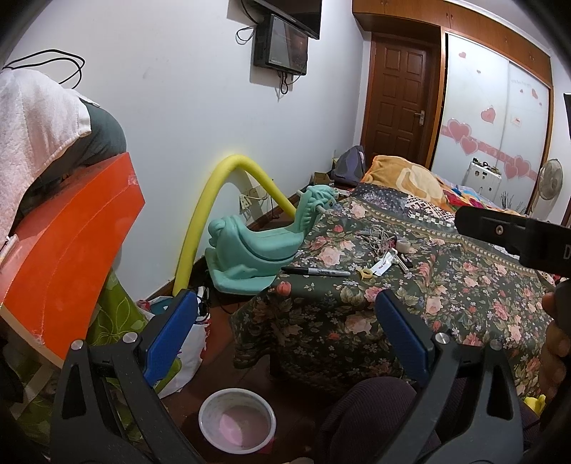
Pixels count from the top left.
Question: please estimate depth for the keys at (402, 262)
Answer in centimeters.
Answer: around 42.5 centimeters

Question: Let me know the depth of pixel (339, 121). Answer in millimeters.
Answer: around 2097 millimeters

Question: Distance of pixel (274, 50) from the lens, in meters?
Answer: around 0.783 meters

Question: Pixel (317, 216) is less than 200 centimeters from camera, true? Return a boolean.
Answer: true

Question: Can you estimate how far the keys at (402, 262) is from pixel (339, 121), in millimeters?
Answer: around 2101 millimeters

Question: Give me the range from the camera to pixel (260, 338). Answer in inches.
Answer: around 17.2 inches

